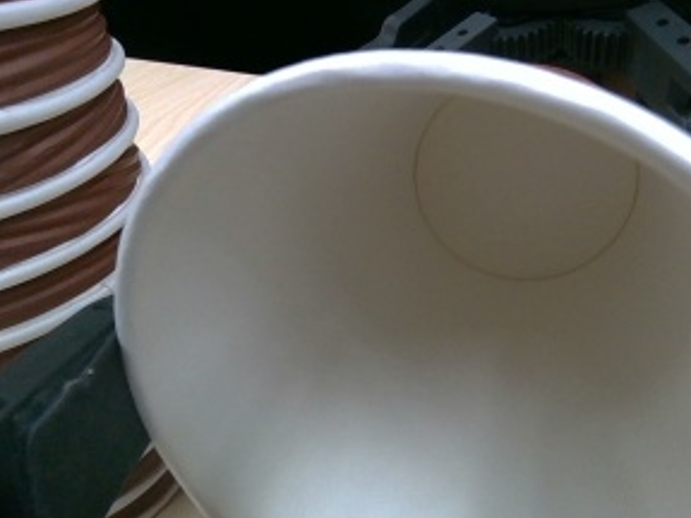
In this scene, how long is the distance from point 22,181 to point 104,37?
3.9cm

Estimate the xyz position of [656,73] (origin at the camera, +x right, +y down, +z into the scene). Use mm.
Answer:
(82, -49, 132)

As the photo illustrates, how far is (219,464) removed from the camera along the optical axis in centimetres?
7.4

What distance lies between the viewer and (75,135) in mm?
109

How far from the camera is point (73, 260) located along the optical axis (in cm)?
11.5

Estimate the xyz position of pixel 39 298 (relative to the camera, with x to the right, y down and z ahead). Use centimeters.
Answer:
(-6.4, 0.8, 11.2)

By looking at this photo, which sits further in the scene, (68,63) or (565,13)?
(565,13)

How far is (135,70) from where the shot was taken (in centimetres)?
52.9

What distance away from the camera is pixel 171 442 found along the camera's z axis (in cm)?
7.0

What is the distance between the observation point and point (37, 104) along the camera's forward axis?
9.7cm

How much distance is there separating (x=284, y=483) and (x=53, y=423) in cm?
3.5

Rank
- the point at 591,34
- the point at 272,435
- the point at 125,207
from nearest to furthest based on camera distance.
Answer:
the point at 272,435, the point at 125,207, the point at 591,34

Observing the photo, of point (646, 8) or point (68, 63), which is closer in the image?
point (68, 63)

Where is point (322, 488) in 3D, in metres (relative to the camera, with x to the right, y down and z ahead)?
(-0.003, 0.036, 0.082)

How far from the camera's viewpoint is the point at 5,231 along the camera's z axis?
0.336 feet

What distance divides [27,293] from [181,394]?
0.060 m

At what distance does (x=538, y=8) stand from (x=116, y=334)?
0.492 ft

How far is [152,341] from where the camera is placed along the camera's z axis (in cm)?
6.6

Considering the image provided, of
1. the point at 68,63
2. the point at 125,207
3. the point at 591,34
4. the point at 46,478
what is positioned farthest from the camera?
the point at 591,34

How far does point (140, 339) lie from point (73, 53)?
2.75 inches

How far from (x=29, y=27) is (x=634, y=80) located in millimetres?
145

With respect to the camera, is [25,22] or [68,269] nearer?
[25,22]

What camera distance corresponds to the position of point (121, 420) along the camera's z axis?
0.222ft
